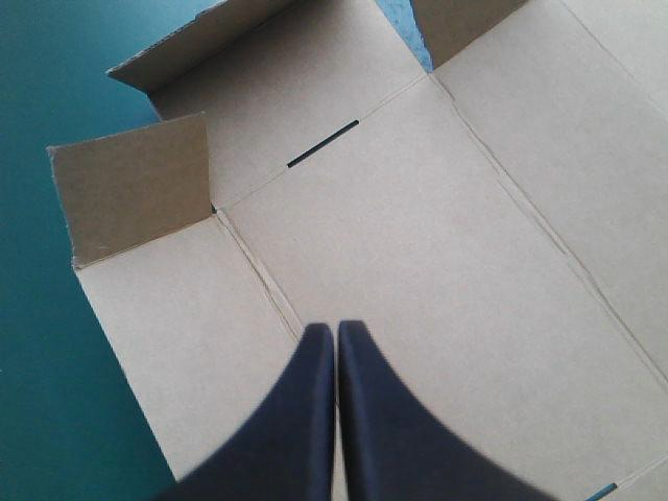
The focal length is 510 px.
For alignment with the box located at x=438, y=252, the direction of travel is right.
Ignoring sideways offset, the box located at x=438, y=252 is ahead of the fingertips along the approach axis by 21.0cm.
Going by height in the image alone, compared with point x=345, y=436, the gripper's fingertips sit higher.
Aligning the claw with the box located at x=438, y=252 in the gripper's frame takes 7.2cm right and 6.5cm down.
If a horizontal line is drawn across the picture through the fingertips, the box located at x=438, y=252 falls above it.
